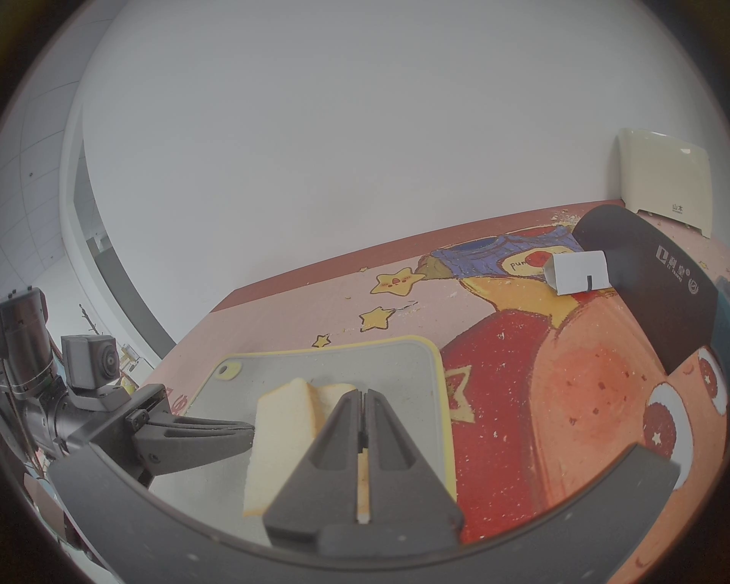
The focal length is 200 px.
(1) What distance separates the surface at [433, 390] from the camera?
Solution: approximately 10.5 cm
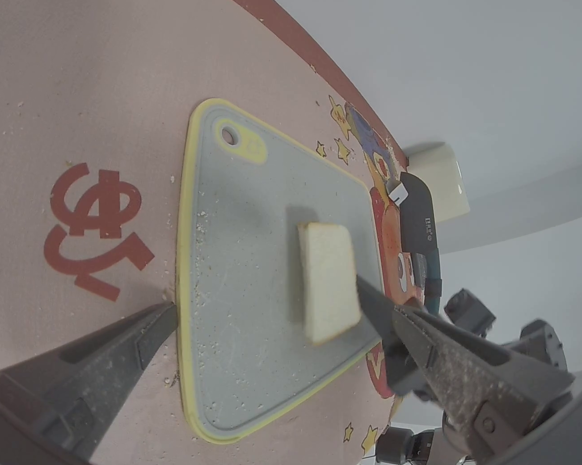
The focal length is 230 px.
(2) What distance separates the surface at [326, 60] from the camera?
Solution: approximately 32.3 cm
